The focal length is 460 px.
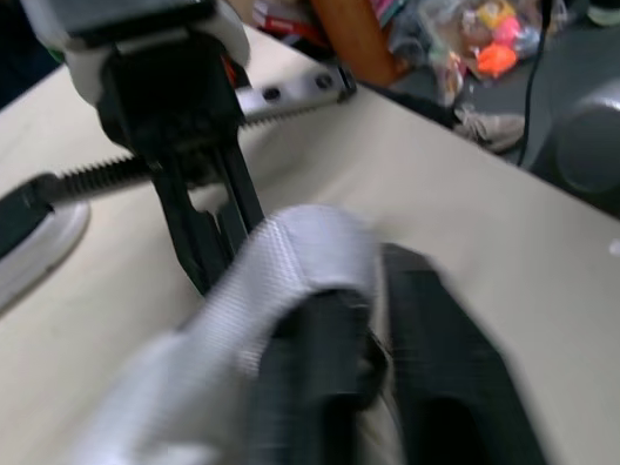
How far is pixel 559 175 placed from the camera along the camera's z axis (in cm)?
32.2

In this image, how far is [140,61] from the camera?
143 millimetres

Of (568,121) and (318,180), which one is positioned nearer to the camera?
(318,180)

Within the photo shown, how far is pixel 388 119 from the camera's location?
234mm

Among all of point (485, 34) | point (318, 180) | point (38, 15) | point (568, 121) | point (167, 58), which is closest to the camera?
point (38, 15)

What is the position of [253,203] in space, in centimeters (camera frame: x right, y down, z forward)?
(-1.9, -1.0, 15.6)

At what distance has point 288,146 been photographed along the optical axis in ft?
0.829

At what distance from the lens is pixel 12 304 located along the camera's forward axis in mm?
280

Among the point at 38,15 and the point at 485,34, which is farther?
the point at 485,34

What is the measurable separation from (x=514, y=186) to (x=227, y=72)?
0.117 metres

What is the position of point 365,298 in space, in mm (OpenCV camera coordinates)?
(9, 10, 71)

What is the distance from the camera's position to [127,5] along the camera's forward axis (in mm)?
100

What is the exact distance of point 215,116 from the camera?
0.141 m

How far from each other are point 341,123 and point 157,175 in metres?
0.121

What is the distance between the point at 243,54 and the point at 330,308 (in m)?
0.125

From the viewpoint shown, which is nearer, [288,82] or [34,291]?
[288,82]

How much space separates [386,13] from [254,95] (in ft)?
3.909

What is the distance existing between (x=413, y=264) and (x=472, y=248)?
0.100m

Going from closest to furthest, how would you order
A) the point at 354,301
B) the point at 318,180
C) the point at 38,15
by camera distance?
the point at 354,301 < the point at 38,15 < the point at 318,180

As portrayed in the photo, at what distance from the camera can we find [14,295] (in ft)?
0.915

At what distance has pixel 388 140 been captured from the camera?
0.742 feet

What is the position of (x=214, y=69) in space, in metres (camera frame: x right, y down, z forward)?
(-0.030, -0.051, 0.143)

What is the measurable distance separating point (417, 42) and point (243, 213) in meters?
1.202
